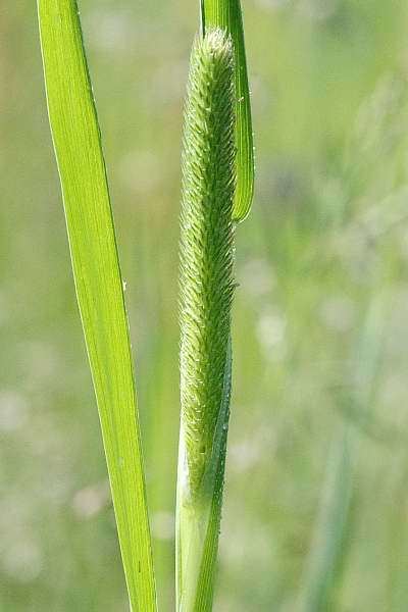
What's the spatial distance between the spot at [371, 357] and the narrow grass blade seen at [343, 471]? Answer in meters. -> Approx. 0.025 m.
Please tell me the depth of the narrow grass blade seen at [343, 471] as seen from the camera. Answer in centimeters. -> Approx. 27.8 cm.
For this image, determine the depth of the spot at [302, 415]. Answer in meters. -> Approx. 0.363 m.
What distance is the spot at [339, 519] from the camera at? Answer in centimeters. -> Approx. 27.2 cm.
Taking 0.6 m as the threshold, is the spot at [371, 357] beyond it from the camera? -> No.
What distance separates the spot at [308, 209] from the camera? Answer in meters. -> Approx. 0.349 m.
